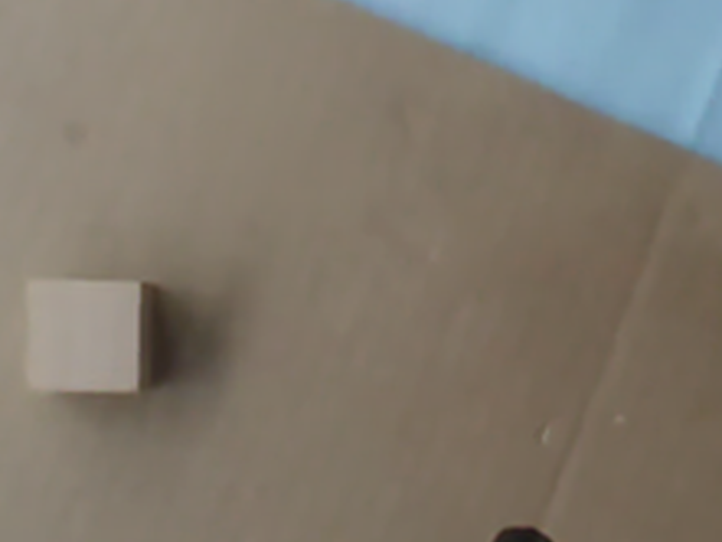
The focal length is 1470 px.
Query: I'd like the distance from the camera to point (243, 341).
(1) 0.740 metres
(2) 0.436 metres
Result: 2
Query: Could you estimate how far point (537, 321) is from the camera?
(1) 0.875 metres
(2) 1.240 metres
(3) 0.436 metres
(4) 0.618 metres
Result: 3
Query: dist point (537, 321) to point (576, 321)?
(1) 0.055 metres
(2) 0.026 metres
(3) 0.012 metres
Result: 3
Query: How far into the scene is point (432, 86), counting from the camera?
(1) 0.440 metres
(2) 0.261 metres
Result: 1
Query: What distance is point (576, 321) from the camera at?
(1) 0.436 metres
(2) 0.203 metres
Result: 1
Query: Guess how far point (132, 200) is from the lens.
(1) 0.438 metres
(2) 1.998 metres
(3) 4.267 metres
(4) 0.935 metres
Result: 1
